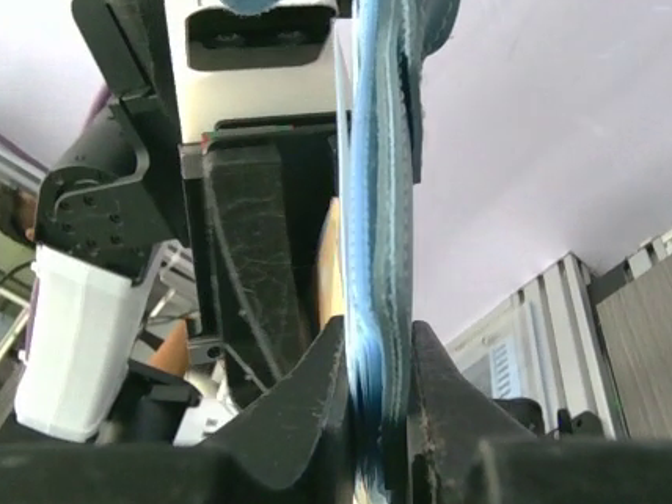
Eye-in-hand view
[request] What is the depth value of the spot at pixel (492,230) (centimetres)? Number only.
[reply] 72.8
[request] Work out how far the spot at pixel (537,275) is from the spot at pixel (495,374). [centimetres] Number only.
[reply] 12.6
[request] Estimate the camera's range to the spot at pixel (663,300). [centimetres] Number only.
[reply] 57.6
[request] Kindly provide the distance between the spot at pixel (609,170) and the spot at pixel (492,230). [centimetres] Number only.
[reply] 13.7
